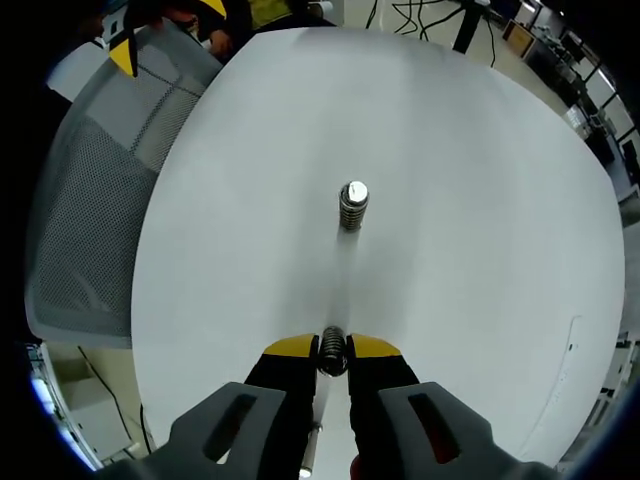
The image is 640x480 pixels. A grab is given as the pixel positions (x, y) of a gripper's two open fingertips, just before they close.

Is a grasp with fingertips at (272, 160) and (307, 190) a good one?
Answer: No

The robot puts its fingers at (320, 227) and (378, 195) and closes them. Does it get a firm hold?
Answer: Yes

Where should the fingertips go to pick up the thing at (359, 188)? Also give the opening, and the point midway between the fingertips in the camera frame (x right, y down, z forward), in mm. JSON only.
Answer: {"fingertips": [[322, 207], [381, 217]], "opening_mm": 38, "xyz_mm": [15, -20, 131]}

